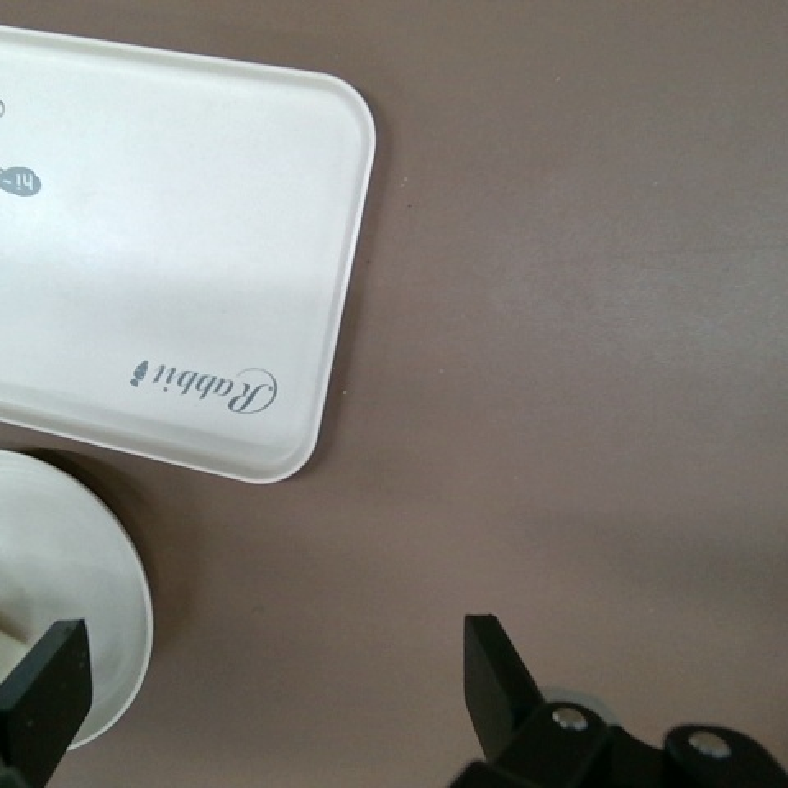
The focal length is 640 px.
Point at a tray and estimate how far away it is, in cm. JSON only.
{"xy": [102, 233], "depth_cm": 36.4}
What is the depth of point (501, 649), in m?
0.128
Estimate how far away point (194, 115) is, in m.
0.345
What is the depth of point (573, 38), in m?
0.311
